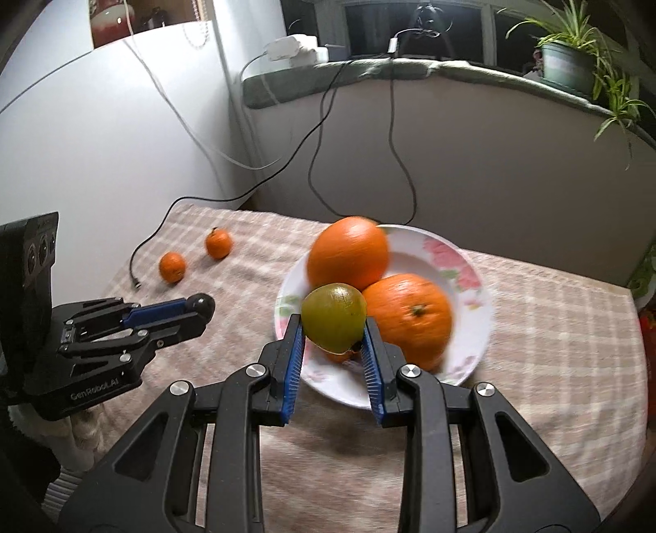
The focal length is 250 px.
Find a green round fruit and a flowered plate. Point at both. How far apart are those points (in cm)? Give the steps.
Green round fruit: pixel (333, 311), depth ~ 10.6 cm
Flowered plate: pixel (420, 252), depth ~ 23.8 cm
Gap across the image ~ 9.2 cm
Depth gap = 23.8 - 10.6 = 13.2 cm
Total distance = sqrt(gap across the image**2 + depth gap**2) = sqrt(9.2**2 + 13.2**2) = 16.1 cm
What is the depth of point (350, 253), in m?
0.185
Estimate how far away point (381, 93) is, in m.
0.394
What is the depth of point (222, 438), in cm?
4.7
